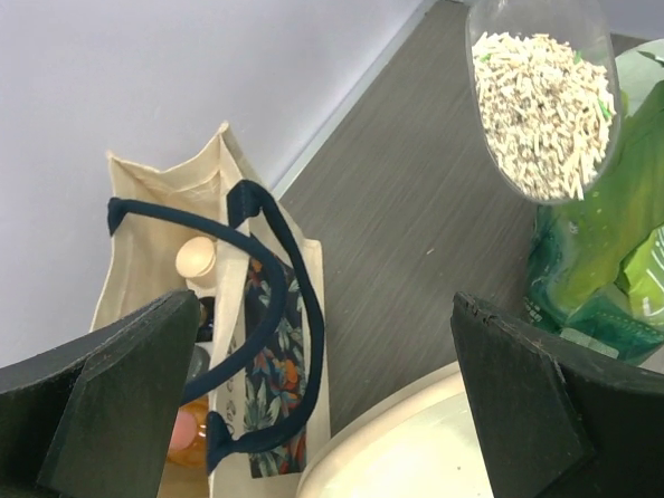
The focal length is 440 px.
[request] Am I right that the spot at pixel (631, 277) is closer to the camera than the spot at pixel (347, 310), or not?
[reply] Yes.
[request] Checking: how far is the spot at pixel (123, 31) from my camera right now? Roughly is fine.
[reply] 432 mm.
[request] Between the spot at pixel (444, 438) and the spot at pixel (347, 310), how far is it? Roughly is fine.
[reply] 183 mm.
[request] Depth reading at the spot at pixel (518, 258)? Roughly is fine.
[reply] 510 mm.
